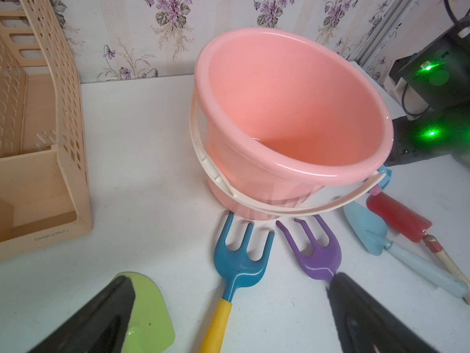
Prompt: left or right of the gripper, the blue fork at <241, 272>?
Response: Right

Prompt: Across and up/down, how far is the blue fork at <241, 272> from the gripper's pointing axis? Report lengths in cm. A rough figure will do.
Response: Right: 1 cm / down: 14 cm

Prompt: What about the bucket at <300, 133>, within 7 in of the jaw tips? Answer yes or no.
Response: No

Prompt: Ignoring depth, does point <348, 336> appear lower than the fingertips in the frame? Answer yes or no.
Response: Yes

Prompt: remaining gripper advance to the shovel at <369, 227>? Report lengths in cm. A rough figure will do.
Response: 21 cm

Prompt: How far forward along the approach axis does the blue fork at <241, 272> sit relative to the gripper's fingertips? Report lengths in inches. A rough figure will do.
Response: 5 in

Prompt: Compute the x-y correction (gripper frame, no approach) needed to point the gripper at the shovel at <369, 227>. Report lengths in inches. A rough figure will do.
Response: Right: 9 in / down: 6 in

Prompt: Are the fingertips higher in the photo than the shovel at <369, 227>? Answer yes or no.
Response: No

